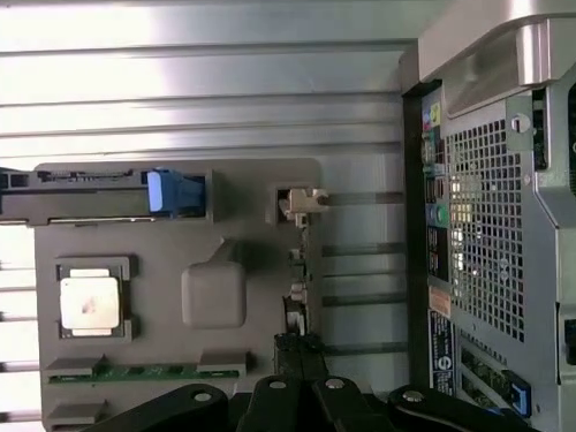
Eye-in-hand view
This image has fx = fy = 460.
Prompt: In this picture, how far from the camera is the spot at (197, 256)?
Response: Approx. 34.7 centimeters.

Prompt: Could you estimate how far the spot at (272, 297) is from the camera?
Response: Approx. 35.3 centimeters.

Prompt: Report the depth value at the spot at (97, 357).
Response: Approx. 34.1 centimeters.

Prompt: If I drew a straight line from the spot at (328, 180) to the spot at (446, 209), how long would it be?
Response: Approx. 9.3 centimeters.

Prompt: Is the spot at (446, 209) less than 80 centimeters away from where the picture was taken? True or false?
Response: True.

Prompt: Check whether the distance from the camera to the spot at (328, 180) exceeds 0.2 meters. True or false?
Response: True.

